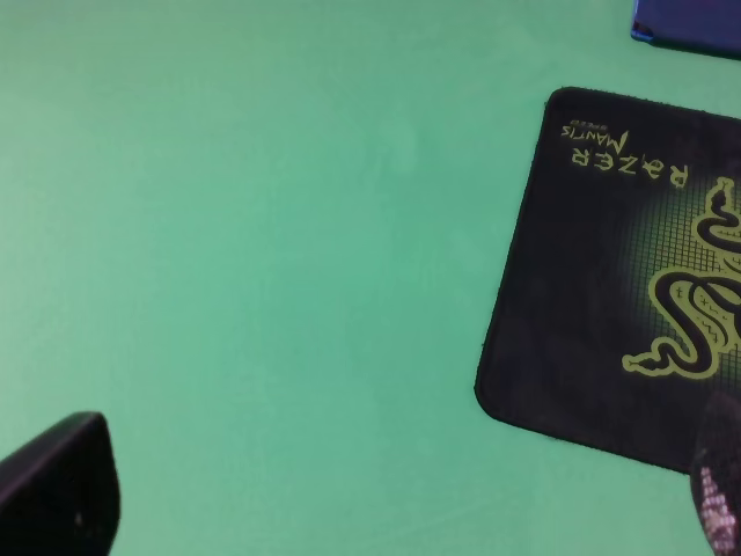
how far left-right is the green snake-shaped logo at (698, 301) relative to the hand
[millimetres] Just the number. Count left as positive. -178
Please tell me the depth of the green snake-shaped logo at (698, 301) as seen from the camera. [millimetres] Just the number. 395
